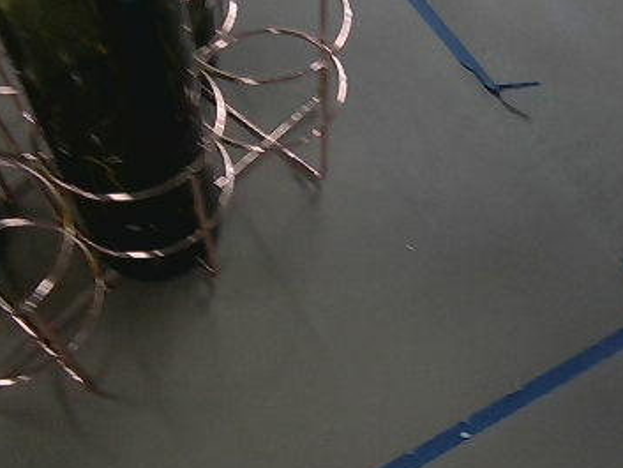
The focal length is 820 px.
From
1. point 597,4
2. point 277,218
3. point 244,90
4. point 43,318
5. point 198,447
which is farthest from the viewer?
point 597,4

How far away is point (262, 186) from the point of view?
0.48 metres

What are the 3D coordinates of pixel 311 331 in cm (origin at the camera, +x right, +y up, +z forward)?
(0.0, -5.2, 44.0)

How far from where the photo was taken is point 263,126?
0.50 m

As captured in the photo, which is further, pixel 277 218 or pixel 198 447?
pixel 277 218

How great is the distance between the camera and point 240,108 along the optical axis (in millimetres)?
508

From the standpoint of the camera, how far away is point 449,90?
1.699ft

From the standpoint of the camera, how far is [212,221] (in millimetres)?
429

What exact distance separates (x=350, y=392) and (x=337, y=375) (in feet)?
0.04

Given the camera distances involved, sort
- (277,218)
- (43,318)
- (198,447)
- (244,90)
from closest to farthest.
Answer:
(198,447)
(43,318)
(277,218)
(244,90)

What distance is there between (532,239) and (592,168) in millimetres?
65

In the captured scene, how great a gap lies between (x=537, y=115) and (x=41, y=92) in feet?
1.02

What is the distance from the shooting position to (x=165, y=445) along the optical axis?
41.1cm

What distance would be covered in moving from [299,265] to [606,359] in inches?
6.78

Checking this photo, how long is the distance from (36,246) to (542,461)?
293 millimetres

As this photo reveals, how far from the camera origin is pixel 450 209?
18.79 inches

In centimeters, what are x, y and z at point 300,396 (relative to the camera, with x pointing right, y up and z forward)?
(-0.5, -8.3, 42.4)

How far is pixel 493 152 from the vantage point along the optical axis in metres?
0.50

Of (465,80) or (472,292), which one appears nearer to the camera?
(472,292)

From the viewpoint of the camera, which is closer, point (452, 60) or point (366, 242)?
point (366, 242)

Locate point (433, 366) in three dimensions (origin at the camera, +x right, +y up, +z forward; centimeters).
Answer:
(6.4, -6.9, 43.1)

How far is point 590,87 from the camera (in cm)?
52.1

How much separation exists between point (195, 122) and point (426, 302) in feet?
0.55
